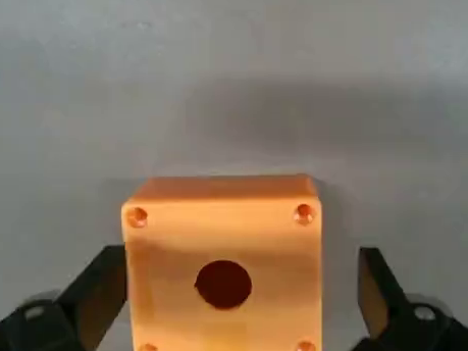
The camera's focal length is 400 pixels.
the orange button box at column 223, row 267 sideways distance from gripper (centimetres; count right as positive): -0.8
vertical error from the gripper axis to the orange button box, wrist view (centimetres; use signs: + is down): +0.5
